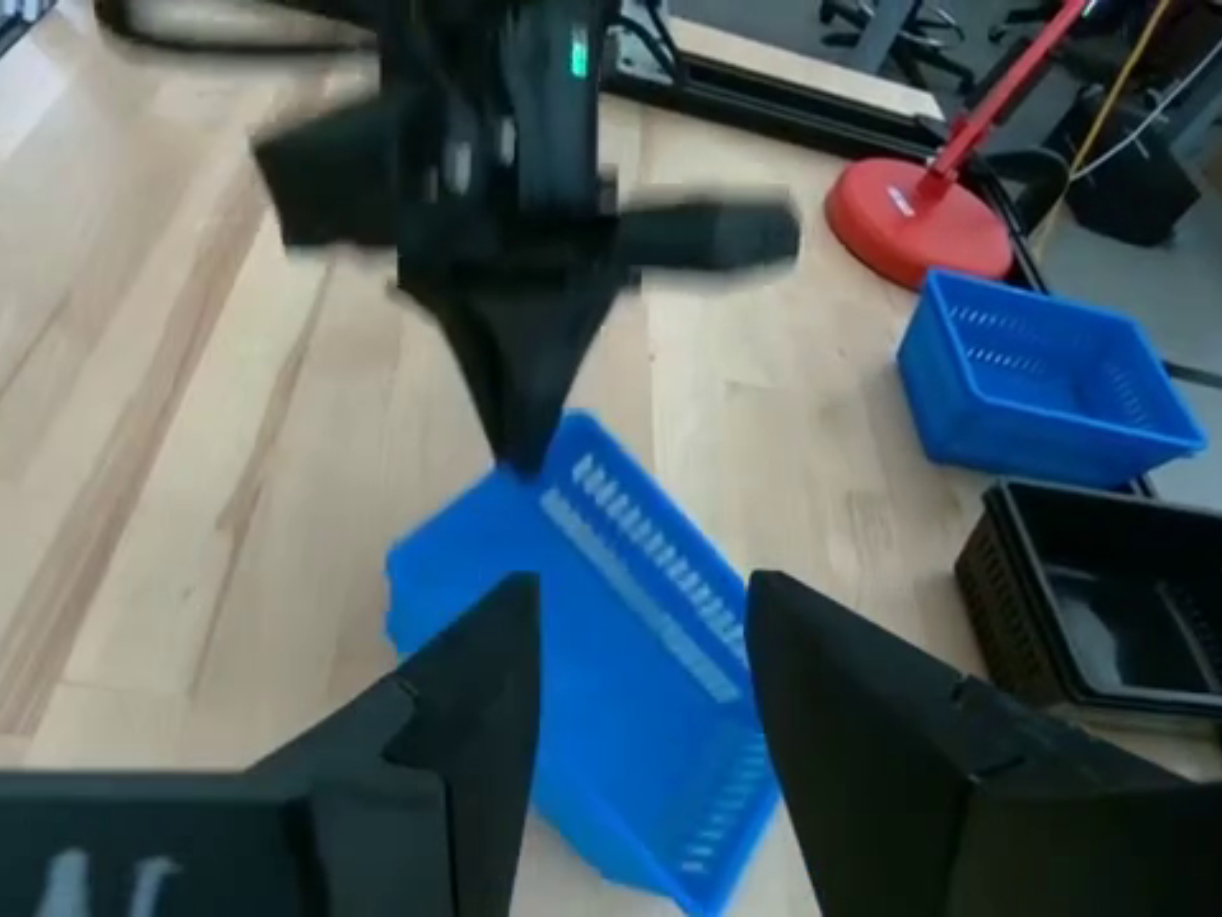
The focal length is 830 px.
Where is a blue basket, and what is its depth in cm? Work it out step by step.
Position in the image: (653, 788)
Opposite edges: (466, 495), (761, 832)
Apparent size = √((761 - 466)² + (832 - 495)²) = 448 px
Real size ≈ 15.5 cm
Distance = focal length · real size / apparent size = 830 · 15.5 / 448 = 28.7 cm
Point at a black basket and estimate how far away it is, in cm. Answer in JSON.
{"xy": [1139, 615], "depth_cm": 44.5}
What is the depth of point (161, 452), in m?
0.363
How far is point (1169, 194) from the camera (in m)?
2.513
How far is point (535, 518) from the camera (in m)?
0.313
